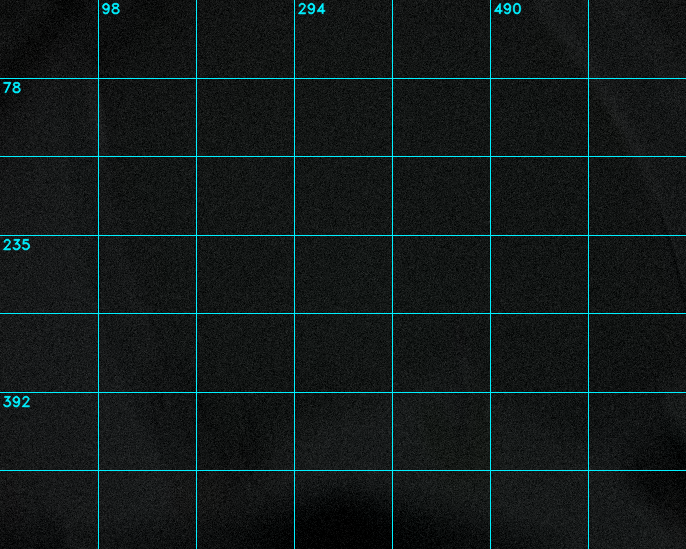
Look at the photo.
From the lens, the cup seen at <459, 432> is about 27.3 cm away.
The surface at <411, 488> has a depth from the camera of 28.8 cm.
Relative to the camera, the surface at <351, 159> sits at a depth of 73.7 cm.
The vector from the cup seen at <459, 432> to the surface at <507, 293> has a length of 47.9 cm.
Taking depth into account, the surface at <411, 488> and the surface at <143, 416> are 67.5 cm apart.
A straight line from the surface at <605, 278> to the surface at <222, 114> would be 113.3 cm long.
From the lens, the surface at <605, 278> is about 61.6 cm away.
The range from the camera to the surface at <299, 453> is 48.9 cm.
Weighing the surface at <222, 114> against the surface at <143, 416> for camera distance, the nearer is the surface at <143, 416>.
